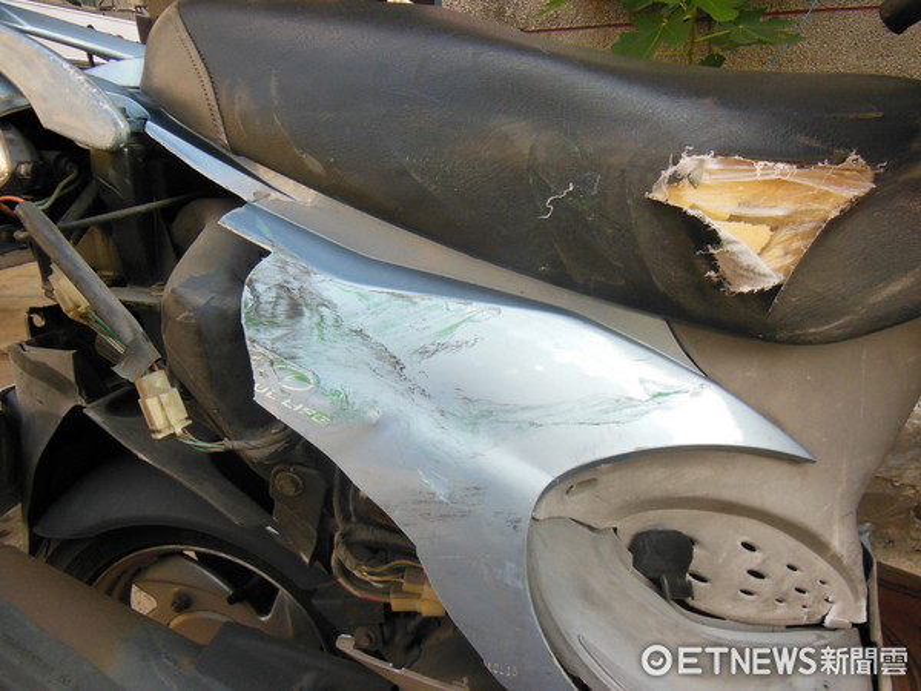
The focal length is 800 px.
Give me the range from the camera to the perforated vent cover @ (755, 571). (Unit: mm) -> Approximately 528 mm
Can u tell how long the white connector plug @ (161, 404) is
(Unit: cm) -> Approximately 4.4 cm
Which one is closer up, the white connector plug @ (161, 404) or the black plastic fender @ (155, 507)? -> The white connector plug
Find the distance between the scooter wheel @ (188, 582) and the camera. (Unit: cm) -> Approximately 74.6 cm
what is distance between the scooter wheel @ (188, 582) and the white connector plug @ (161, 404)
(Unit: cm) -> Approximately 28.1 cm
